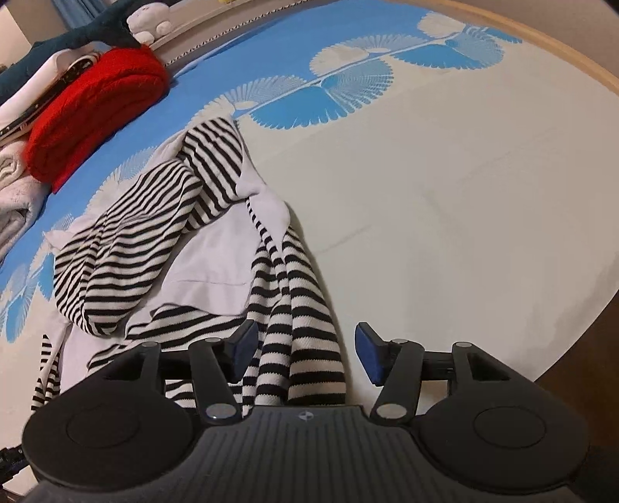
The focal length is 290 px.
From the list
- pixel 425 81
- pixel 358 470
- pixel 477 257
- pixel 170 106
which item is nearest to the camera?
pixel 358 470

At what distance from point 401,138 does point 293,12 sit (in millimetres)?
1011

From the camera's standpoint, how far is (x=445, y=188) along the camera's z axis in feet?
0.880

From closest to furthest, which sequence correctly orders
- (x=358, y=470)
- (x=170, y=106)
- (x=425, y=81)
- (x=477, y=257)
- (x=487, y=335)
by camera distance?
1. (x=358, y=470)
2. (x=487, y=335)
3. (x=477, y=257)
4. (x=425, y=81)
5. (x=170, y=106)

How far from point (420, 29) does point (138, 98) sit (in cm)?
82.8

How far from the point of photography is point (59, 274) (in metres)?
0.359

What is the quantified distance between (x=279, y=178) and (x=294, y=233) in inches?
4.34

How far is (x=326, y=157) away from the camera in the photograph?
34.1cm

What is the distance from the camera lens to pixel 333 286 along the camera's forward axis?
255mm

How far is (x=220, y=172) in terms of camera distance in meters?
0.352

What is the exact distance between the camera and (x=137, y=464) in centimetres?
3.6

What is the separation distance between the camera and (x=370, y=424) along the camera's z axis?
2.09 inches

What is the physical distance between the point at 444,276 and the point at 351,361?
0.107 metres

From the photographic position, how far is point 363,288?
24.6cm

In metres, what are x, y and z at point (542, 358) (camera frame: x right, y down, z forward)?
(0.189, 0.080, 0.164)

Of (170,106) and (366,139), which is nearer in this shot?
(366,139)

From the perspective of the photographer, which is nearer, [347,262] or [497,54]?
[347,262]

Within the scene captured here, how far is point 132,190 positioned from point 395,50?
55.9 cm

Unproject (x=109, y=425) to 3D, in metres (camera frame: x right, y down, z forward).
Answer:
(-0.042, 0.035, 0.043)

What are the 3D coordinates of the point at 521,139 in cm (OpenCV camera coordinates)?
(26.9, -15.1, 26.4)

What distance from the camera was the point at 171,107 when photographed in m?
0.647

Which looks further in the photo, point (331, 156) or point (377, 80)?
point (377, 80)

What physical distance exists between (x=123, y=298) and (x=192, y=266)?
0.094 m
